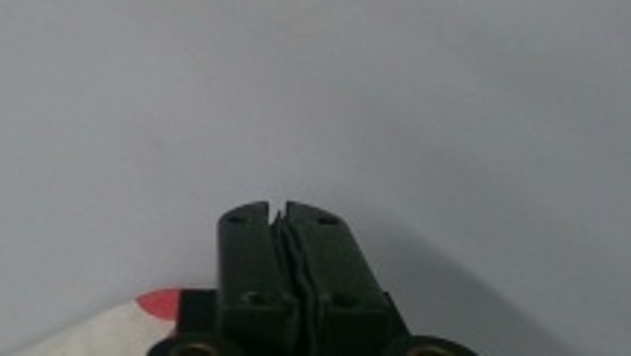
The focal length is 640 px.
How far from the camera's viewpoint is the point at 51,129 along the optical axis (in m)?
0.151

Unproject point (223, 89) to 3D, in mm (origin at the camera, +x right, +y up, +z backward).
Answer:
(-22, 21, -152)

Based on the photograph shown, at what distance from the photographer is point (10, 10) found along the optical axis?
0.171 metres

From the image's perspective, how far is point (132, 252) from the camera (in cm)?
13.5

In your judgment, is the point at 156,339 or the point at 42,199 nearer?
the point at 156,339

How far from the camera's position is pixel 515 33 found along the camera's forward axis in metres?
0.152

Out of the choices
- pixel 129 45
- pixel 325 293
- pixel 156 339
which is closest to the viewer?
pixel 325 293

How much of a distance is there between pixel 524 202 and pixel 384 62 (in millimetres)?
44

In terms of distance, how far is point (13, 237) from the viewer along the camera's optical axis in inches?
5.46

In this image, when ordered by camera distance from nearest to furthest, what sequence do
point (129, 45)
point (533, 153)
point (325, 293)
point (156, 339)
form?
point (325, 293)
point (156, 339)
point (533, 153)
point (129, 45)

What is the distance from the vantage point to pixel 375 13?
15.8 centimetres

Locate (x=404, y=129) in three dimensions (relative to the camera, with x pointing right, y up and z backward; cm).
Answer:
(1.9, 1.0, -14.3)

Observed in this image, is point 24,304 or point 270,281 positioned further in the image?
point 24,304

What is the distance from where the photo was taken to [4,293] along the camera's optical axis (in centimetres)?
13.2

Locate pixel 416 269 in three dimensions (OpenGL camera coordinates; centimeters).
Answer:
(1.9, -1.8, -12.9)

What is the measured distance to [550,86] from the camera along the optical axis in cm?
14.5

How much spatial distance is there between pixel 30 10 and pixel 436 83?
112 mm

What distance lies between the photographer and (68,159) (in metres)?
0.147

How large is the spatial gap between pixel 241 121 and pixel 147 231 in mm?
34

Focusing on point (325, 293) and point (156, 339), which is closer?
point (325, 293)

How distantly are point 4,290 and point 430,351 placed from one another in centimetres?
10.2
